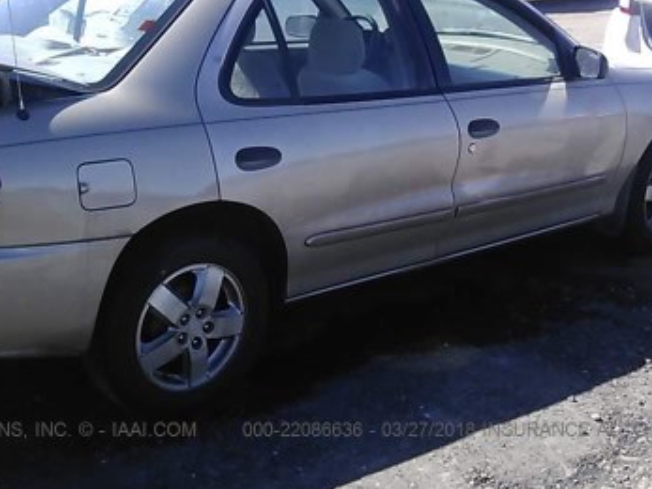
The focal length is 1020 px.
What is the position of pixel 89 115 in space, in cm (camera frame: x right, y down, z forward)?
(-76, -41, 320)

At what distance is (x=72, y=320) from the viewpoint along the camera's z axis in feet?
10.6

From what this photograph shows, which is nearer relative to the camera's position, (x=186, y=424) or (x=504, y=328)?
(x=186, y=424)

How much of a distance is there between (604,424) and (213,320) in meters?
1.44

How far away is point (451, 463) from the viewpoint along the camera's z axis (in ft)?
11.3

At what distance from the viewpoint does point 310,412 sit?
3734 millimetres

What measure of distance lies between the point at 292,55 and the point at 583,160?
1666 millimetres

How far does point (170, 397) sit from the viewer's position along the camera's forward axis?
3.55 meters

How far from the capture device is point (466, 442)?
11.7ft

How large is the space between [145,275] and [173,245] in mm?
140

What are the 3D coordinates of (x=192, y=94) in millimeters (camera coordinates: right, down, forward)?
(-454, -509, 3433)

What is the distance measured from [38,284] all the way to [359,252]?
4.49ft

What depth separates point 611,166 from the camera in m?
5.00

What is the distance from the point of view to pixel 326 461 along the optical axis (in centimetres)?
342

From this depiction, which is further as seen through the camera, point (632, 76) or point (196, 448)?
point (632, 76)

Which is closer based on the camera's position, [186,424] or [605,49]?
[186,424]

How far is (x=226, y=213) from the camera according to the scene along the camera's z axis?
353 centimetres

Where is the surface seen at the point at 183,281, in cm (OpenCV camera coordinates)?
(-49, 13, 349)

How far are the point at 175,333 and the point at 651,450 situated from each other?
1.67 m

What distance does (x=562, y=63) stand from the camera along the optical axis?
4765mm

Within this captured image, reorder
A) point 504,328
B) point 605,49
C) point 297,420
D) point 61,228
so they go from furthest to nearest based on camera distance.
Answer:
point 605,49, point 504,328, point 297,420, point 61,228

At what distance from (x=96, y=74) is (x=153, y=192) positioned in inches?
19.1

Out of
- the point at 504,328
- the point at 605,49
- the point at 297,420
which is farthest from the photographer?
the point at 605,49
